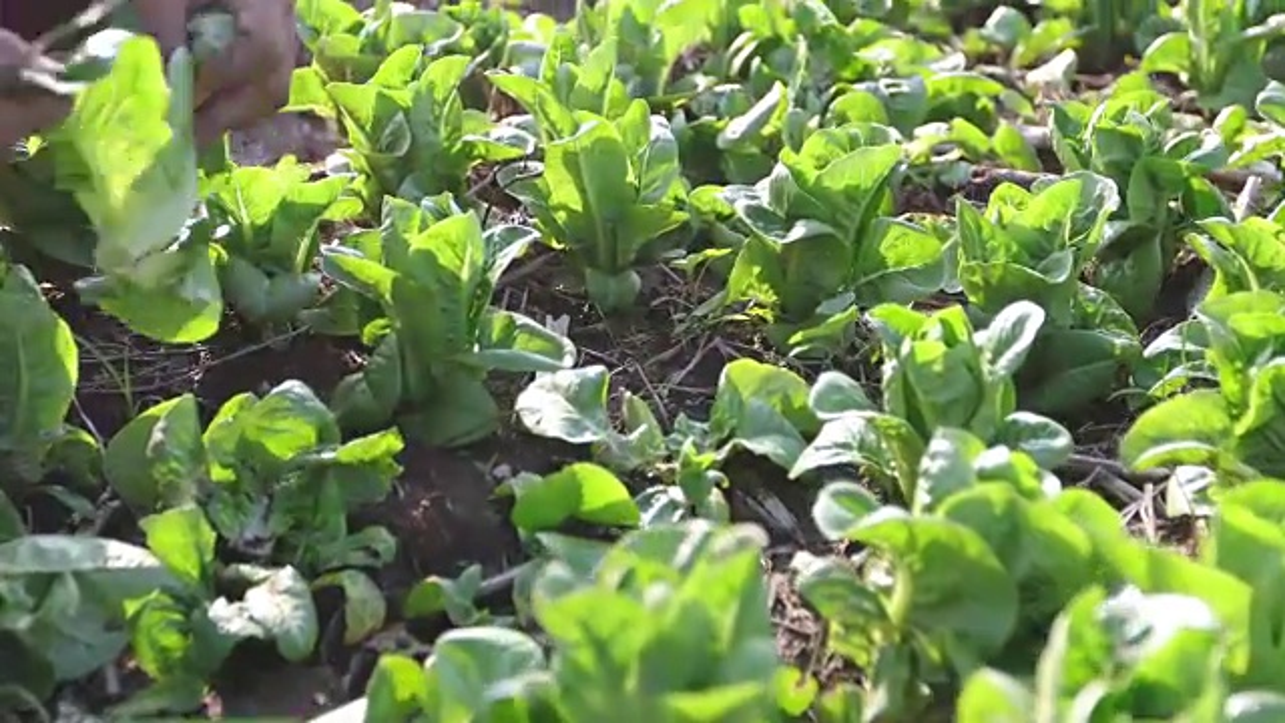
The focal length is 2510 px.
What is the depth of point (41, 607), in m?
1.367
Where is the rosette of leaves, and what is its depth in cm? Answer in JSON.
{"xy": [683, 448], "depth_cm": 153.6}
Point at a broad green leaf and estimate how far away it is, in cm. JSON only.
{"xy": [944, 577], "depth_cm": 130.1}
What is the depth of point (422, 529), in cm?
153.6
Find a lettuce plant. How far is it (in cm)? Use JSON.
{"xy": [262, 474], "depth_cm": 149.2}
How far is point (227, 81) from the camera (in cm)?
169.8
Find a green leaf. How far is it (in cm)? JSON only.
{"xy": [133, 155], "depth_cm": 150.5}
